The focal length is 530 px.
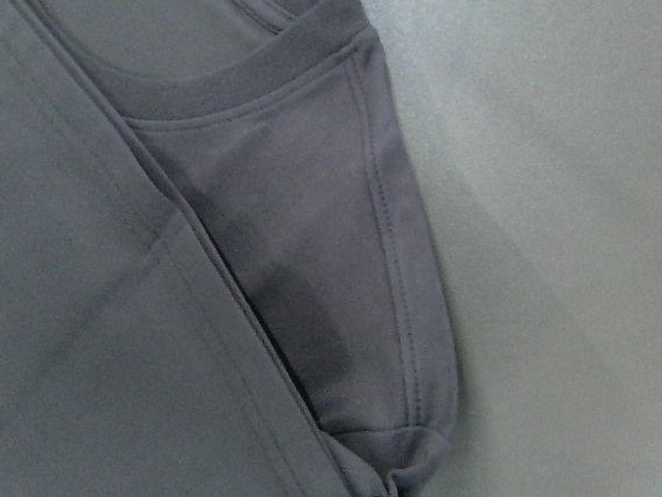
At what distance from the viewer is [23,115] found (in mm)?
223

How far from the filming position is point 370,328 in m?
0.19

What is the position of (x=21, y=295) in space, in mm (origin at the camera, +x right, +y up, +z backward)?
(-127, -19, -223)

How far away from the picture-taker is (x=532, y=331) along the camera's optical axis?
17.7 centimetres

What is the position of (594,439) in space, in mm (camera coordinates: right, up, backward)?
(85, -62, -172)

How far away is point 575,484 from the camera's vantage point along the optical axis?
0.17 meters

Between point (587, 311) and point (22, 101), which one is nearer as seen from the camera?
point (587, 311)

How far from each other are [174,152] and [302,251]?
6.4 cm

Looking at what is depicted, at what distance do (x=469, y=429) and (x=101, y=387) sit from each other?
0.466 ft

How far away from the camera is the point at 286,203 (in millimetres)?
198

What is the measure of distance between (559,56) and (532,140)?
2.9 centimetres

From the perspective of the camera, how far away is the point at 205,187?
205mm

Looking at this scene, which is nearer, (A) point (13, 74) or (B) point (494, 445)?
(B) point (494, 445)

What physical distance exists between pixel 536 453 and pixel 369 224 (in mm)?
95

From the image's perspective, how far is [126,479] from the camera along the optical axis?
0.699 ft

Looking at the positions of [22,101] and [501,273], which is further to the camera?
[22,101]

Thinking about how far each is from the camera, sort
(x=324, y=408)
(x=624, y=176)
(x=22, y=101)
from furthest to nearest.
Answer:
(x=22, y=101) → (x=324, y=408) → (x=624, y=176)

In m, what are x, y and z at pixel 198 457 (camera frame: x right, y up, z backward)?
(-0.050, -0.079, -0.205)

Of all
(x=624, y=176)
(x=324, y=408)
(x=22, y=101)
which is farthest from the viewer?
(x=22, y=101)

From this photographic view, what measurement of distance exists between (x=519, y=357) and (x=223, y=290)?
0.11m

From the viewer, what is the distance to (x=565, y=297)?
6.86 inches

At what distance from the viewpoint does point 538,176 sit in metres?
0.18

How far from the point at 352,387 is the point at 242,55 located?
129 mm
